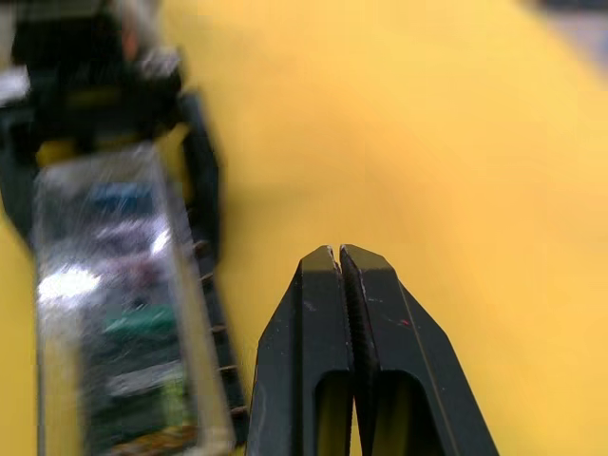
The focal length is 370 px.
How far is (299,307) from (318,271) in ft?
0.034

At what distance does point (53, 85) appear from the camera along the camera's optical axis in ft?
0.464

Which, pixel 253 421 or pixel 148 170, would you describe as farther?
pixel 148 170

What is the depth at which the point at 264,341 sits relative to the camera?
65mm

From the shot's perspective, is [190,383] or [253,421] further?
[190,383]

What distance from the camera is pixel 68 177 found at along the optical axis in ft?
0.408

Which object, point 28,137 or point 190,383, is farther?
point 28,137

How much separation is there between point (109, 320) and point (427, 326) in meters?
0.085

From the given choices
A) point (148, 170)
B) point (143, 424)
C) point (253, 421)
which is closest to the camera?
point (253, 421)

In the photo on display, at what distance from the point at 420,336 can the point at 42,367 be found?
3.92 inches

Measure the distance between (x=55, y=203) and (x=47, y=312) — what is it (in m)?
0.035

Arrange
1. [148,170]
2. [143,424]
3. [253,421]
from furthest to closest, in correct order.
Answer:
[148,170] → [143,424] → [253,421]

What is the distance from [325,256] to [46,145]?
0.152m

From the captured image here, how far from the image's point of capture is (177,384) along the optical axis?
100 mm

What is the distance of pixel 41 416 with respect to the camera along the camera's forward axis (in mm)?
95

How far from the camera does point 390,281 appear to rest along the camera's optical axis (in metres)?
0.075

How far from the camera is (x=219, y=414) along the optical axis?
107 millimetres

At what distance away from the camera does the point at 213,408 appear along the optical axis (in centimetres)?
10.6

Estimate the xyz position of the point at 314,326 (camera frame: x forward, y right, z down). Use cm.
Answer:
(6.4, 0.2, 1.7)

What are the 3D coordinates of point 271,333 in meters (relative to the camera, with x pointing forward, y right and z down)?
(0.066, -0.006, 0.019)

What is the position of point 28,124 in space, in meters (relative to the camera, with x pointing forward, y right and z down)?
(0.144, -0.107, -0.038)

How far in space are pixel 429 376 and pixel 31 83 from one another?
0.166 metres

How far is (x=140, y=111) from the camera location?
0.165 meters
